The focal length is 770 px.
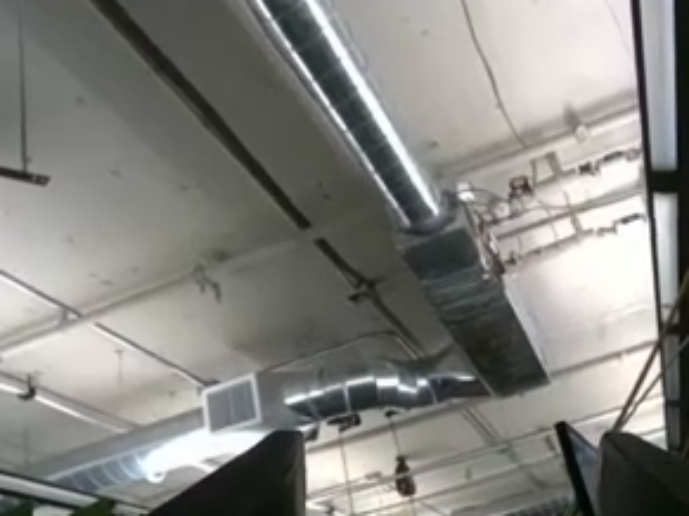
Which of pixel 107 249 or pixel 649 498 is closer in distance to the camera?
pixel 649 498

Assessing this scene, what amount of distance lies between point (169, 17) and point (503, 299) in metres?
1.70

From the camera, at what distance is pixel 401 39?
7.932 feet

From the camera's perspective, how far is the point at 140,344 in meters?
3.63

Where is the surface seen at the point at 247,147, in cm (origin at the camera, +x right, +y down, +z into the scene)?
(-33.4, -37.6, 272.8)

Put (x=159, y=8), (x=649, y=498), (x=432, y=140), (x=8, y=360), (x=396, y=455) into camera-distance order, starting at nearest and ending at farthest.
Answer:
(x=649, y=498)
(x=159, y=8)
(x=432, y=140)
(x=8, y=360)
(x=396, y=455)

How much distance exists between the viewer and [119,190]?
281.8 centimetres

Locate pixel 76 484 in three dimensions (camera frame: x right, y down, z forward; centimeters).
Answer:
(-137.0, 116.0, 389.9)

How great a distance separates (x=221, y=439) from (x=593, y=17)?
2.46 metres

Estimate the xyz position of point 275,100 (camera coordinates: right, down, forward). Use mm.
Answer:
(-220, -506, 2561)

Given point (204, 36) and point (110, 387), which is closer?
point (204, 36)

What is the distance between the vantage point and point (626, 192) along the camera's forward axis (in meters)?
3.04

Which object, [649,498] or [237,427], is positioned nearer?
[649,498]

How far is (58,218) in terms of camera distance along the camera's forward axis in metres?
2.89

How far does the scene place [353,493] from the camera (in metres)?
5.32

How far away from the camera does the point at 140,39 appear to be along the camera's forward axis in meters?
2.32

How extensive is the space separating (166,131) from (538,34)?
1.25 meters

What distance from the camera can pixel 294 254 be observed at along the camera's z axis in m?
3.27

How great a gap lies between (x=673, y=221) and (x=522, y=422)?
2.83 m

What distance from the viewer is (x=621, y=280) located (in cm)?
358.8

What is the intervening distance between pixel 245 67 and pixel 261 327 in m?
1.52

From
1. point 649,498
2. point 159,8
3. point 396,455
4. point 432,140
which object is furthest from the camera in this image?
point 396,455

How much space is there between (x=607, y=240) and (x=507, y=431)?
2053 millimetres
